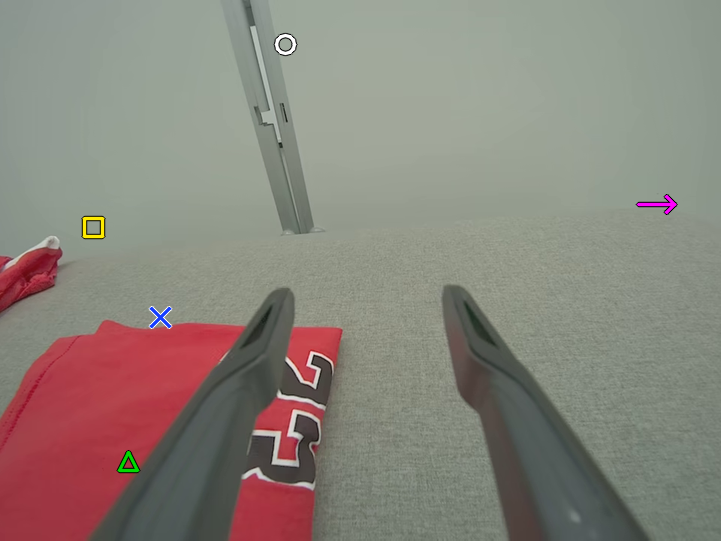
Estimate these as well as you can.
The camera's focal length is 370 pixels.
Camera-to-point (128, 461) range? 18cm.
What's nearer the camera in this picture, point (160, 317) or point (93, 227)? Point (160, 317).
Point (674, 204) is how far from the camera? 76cm.
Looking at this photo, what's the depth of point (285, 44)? 66cm.
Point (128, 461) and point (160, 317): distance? 18cm.
